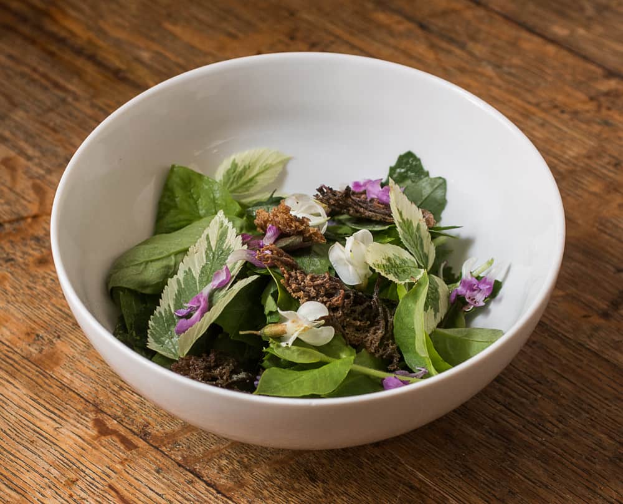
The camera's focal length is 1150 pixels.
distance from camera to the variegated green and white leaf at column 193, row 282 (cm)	37.9
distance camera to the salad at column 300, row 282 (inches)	14.4
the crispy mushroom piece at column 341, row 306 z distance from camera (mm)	363
